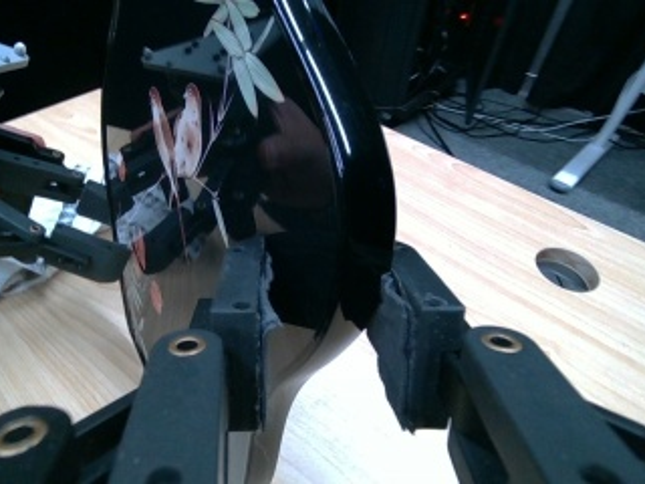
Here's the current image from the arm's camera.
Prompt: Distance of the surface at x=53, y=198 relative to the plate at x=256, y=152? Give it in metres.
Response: ~0.207 m

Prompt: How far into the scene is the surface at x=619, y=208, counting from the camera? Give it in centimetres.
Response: About 155.8 cm.

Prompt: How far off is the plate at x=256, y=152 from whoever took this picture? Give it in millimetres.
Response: Estimated at 103 mm.

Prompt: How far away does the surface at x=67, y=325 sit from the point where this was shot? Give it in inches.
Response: Depth: 11.5 in.

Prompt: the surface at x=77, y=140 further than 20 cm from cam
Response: Yep.

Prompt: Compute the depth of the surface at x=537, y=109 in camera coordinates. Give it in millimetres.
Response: Looks like 1975 mm.

